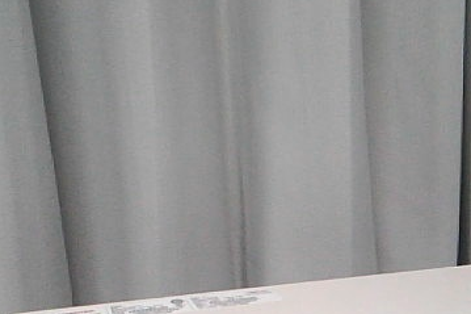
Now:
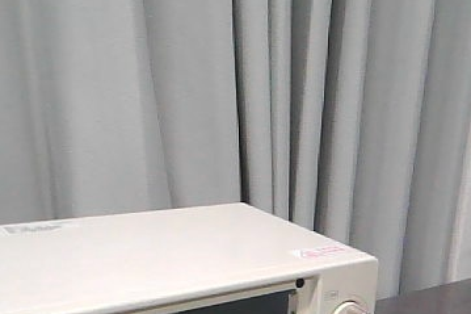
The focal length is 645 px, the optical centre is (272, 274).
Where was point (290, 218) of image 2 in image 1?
out of view
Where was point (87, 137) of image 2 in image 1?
[285, 180]
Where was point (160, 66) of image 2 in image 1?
[373, 92]
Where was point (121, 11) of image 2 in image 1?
[334, 28]
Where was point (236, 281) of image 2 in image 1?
out of view
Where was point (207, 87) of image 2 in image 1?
[427, 115]
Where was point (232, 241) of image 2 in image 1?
out of view
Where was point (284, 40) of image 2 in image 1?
out of view
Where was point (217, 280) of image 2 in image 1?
out of view
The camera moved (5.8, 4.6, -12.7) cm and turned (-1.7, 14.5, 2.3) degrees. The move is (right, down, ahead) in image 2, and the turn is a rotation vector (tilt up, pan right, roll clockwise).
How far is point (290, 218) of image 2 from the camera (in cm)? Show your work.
Match in image 1: out of view, so can't triangulate
Depth by eye ≈ 90.5 cm
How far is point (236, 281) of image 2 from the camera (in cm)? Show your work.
Match in image 1: out of view, so can't triangulate
Depth by eye ≈ 44.2 cm
